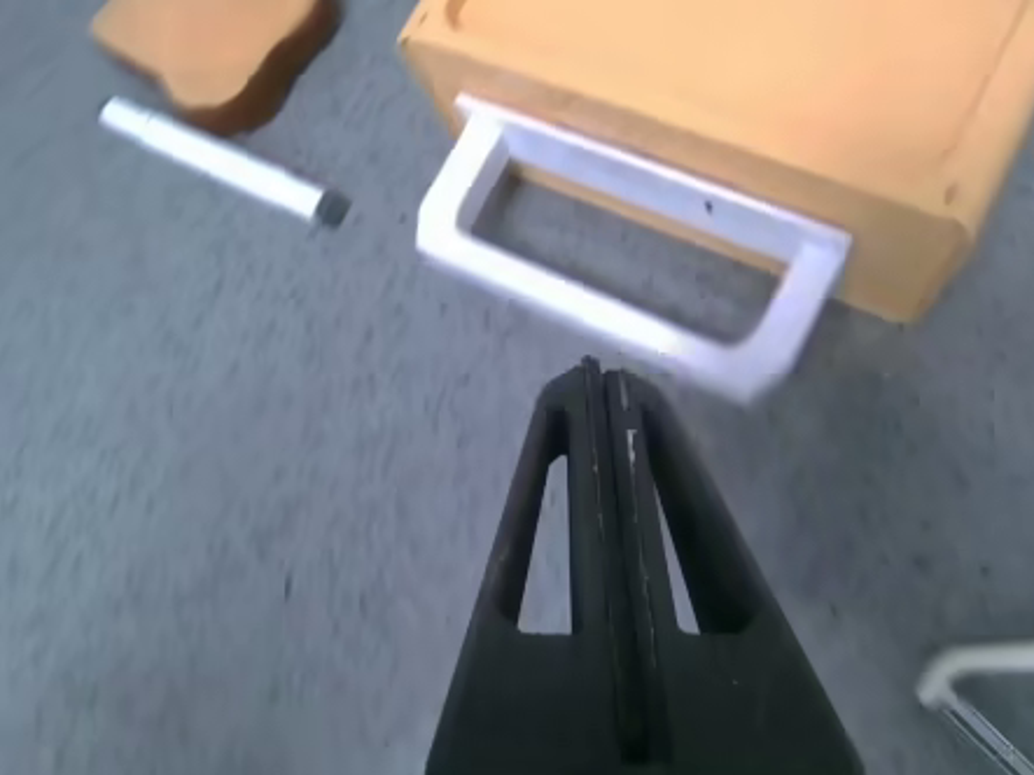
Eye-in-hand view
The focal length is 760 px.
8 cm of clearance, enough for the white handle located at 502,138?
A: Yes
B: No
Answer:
A
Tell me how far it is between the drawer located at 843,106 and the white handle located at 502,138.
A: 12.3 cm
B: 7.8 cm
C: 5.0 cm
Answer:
A
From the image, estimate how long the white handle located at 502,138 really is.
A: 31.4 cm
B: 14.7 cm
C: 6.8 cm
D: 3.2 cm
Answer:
B
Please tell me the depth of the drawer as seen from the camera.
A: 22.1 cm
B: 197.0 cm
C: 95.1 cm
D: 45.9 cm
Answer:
A
